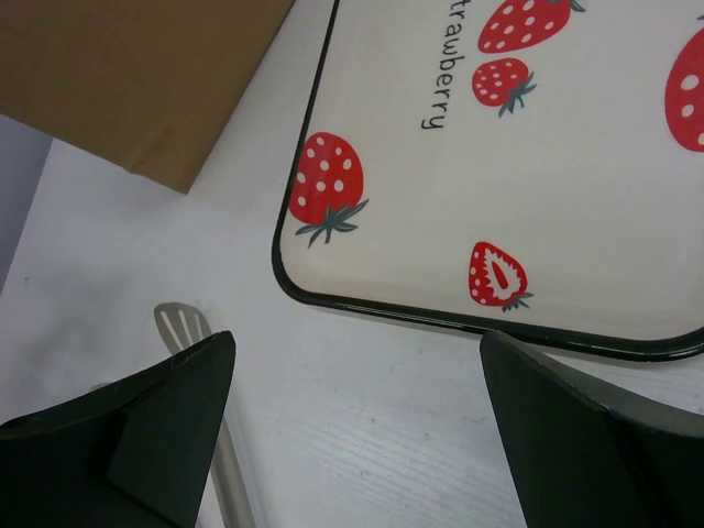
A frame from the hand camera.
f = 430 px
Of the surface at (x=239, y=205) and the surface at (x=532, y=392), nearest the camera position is the surface at (x=532, y=392).
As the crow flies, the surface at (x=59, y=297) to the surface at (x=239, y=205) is 305 millimeters.
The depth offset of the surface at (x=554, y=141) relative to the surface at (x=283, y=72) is -151 millimeters.
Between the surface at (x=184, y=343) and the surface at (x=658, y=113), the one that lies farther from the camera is the surface at (x=184, y=343).
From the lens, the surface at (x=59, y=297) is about 510 millimeters away.
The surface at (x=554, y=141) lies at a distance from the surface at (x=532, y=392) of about 170 millimeters.
